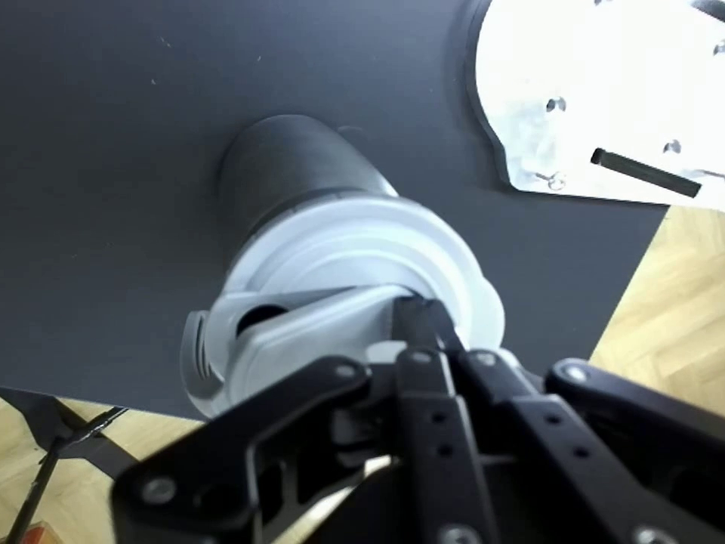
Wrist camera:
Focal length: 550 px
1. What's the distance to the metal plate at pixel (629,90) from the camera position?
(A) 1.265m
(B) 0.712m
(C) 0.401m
(C)
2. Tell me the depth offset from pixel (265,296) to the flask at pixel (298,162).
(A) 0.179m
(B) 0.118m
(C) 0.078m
(C)
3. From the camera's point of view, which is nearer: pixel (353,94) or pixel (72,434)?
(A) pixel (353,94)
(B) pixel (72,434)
(A)
